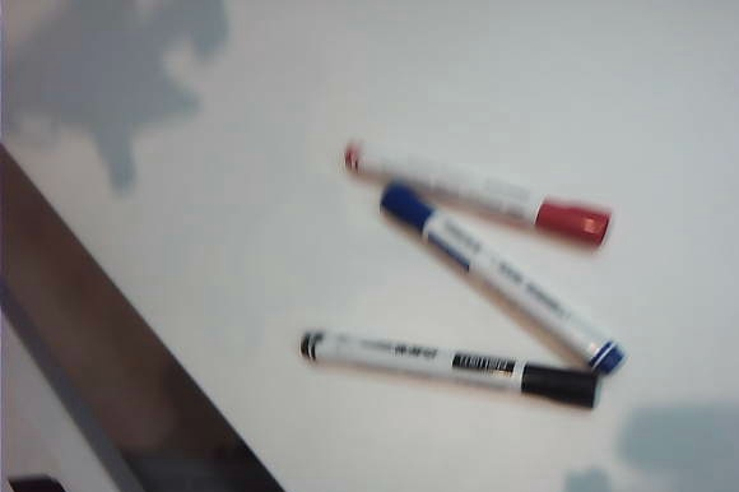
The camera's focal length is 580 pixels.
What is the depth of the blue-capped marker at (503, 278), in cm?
28.7
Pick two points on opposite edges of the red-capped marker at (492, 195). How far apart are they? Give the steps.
Actual size ≈ 14.5 cm
Opposite edges: (344, 153), (607, 229)
Size in the image = √((607 - 344)² + (229 - 153)²) = 274 px
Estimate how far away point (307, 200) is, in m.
0.330
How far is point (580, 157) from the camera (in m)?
0.292
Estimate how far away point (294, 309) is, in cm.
31.4
